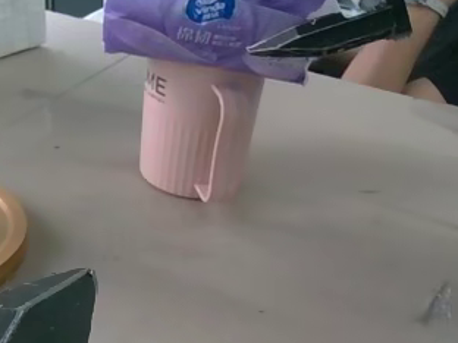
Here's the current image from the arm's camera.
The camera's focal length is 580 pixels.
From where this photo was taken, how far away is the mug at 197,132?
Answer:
Its depth is about 361 millimeters.
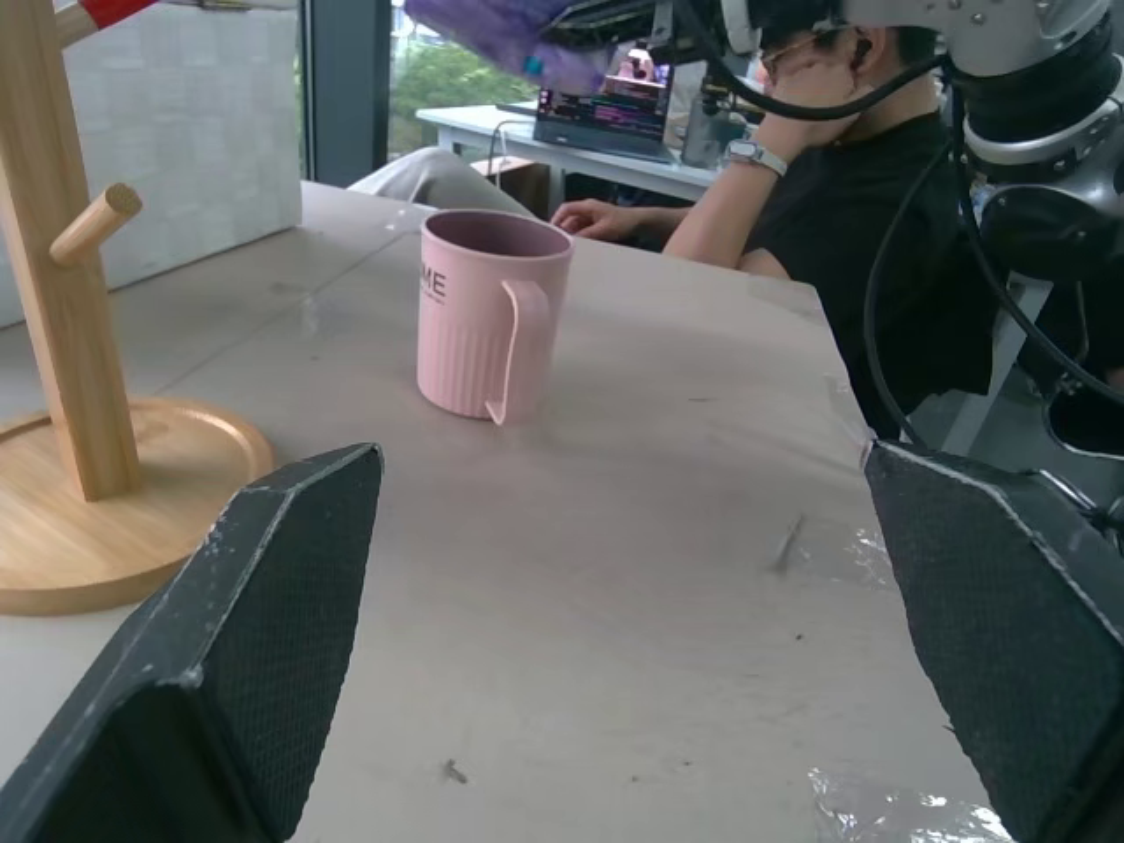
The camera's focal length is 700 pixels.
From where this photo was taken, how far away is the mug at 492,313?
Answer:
Its depth is about 339 millimeters.
